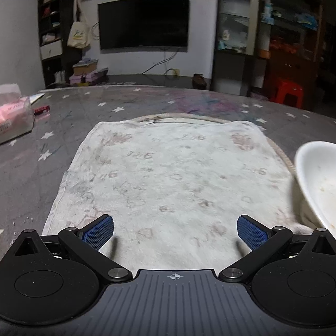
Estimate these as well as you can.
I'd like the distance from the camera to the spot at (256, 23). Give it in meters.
Roughly 1.279 m.
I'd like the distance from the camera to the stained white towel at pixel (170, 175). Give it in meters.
Roughly 0.232 m.
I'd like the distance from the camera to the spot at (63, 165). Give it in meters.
Roughly 0.240 m.
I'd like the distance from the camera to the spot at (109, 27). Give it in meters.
Roughly 1.766 m.
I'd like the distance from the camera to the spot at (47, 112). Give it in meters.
Roughly 0.391 m.
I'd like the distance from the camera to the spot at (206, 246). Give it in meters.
Roughly 0.158 m.
